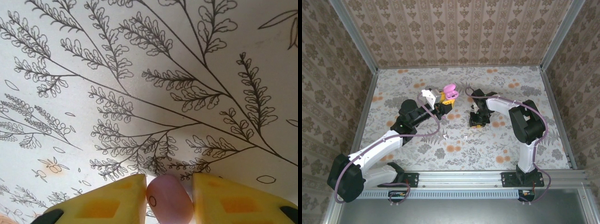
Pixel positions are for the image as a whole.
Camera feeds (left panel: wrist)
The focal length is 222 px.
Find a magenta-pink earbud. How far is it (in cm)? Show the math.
Position in the image: (170, 204)
Opposite edges: (153, 212), (186, 192)
Size in pixels = √((186 - 153)² + (212 - 192)²) = 39 px
Real size ≈ 1.6 cm
Depth = focal length · real size / size in pixels = 222 · 1.6 / 39 = 9.1 cm
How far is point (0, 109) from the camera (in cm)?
10.7
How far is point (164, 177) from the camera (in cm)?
9.2
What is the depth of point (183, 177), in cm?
9.3
